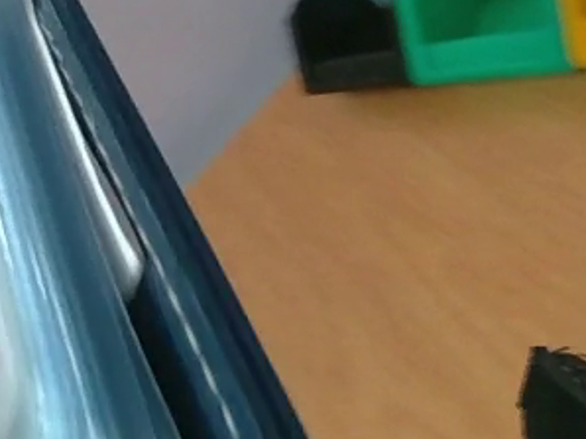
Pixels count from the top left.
### what is distance of the spot at (388,282) to the camera
A rough figure will do.
about 52 cm

### By how much does the camera's distance to the spot at (109,44) exceed its distance to the spot at (467,117)? A rough figure will do.
about 19 cm

### What distance is there between the spot at (388,282) and the spot at (91,170)? A rough figure will do.
about 45 cm

### is the spot at (91,170) more distant from the lens than the spot at (195,191)
Answer yes or no.
no

